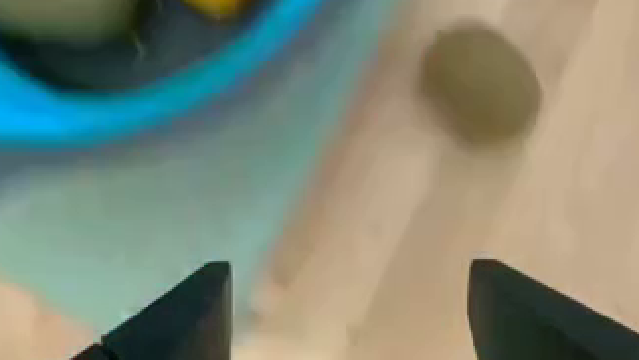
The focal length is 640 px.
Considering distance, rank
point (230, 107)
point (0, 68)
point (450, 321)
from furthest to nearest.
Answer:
point (450, 321), point (0, 68), point (230, 107)

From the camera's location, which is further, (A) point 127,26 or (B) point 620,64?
(B) point 620,64

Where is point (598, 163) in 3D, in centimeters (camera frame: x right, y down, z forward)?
(16.2, -1.0, 38.1)

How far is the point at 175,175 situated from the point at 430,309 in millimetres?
173

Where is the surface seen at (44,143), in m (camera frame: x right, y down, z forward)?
(-0.071, -0.009, 0.162)

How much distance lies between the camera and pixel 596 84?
0.39m

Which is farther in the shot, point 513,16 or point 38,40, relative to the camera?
point 513,16

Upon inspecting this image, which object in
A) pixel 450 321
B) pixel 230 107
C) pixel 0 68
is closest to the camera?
pixel 230 107

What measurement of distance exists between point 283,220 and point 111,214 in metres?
0.11

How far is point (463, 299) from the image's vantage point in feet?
1.23

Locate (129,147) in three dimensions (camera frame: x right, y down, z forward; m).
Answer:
(-0.047, -0.008, 0.155)

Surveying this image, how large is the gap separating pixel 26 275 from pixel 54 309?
0.03 meters

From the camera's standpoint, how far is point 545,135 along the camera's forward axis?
38.4cm

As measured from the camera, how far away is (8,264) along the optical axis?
391 millimetres

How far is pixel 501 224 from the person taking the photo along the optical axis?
1.246 ft

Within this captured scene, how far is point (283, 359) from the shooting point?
0.38 metres

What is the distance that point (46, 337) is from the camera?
1.259 feet

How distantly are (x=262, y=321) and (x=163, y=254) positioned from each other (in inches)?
2.86

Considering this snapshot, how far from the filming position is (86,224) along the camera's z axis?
0.39m

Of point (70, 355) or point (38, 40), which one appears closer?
point (38, 40)

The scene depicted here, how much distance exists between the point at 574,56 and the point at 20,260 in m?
0.36

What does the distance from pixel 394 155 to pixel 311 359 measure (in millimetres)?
130

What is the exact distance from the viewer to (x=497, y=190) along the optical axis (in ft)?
1.25
